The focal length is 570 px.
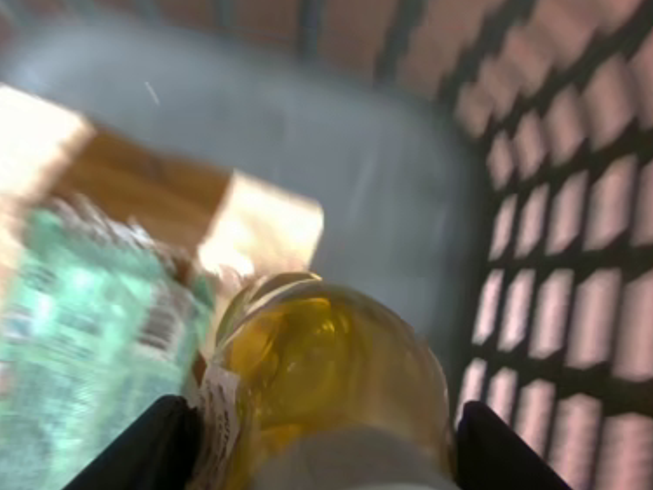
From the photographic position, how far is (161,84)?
0.255 meters

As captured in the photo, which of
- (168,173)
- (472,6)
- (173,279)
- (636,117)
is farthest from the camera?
(168,173)

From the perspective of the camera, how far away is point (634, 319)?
0.491ft

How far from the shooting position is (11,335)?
19.3 cm

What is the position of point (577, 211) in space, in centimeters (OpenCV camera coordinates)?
(8.2, -1.1, 18.7)

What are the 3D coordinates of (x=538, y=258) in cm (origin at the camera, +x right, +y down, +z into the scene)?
(7.6, 0.5, 20.4)

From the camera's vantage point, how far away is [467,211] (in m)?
0.256

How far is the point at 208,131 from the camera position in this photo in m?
0.256

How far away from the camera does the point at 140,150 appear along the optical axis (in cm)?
24.7

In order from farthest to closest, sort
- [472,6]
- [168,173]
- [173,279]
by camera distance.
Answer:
[168,173] → [173,279] → [472,6]

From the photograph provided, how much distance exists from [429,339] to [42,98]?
7.99 inches

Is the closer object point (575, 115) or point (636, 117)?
point (636, 117)

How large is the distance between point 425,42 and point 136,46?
129mm

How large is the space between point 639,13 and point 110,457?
0.160 meters

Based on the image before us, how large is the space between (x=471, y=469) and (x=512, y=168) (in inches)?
6.84

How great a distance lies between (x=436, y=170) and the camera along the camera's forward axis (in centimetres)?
26.1

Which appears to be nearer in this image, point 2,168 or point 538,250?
point 538,250

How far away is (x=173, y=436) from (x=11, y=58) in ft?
0.729

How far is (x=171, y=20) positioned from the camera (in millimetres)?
237

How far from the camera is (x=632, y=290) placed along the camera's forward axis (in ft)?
0.502

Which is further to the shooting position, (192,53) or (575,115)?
(192,53)

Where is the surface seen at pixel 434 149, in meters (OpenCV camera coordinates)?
(0.049, -0.044, 0.260)

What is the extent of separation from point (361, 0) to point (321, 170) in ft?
0.269
